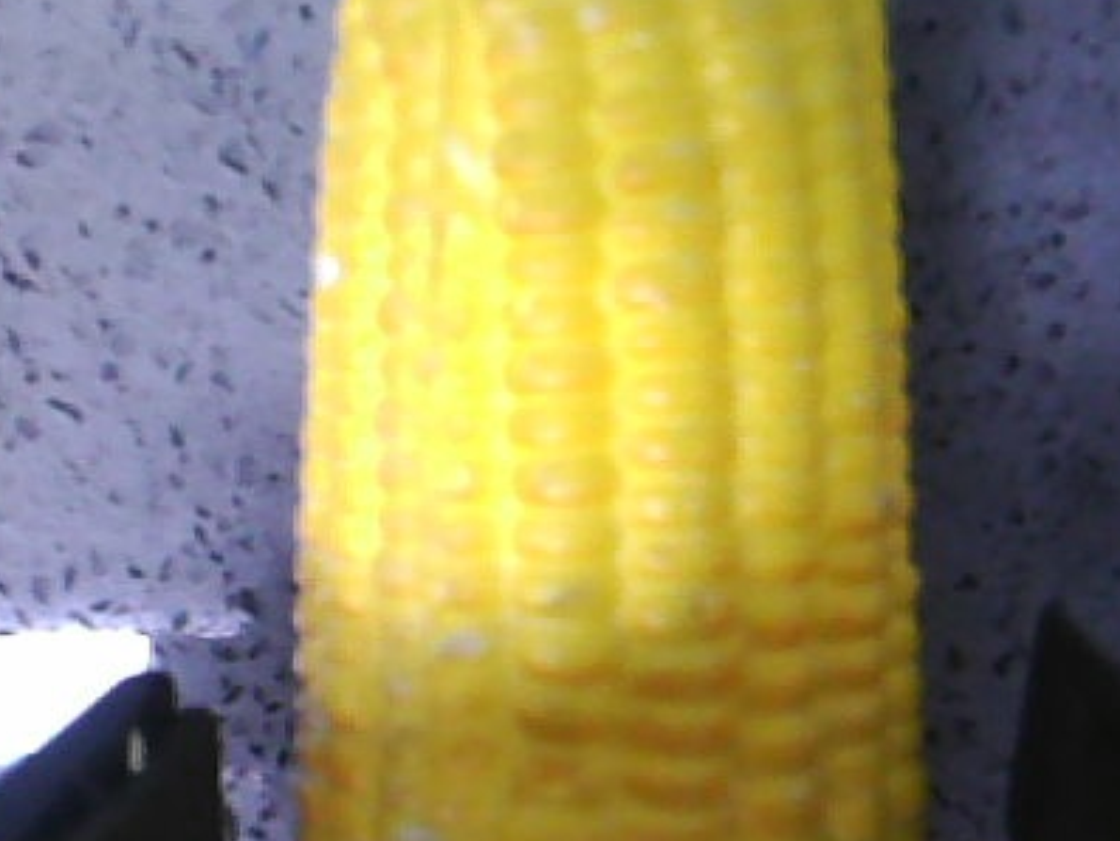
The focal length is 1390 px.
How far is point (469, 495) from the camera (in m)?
0.10
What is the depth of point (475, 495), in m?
0.10
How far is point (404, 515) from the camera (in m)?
0.10
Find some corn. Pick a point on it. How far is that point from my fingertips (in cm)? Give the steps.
Where the fingertips would meet: pixel (619, 763), depth ≈ 11.7 cm
Corn: pixel (613, 780), depth ≈ 9.6 cm
Ahead = object depth - fingertip depth = 9.6 - 11.7 = -2.1 cm
Right of the fingertips ≈ -0.1 cm
Down from the fingertips ≈ -0.5 cm
Straight-line distance = √(ahead² + right² + down²) = √((-2.1)² + (-0.1)² + (-0.5)²) = 2.2 cm
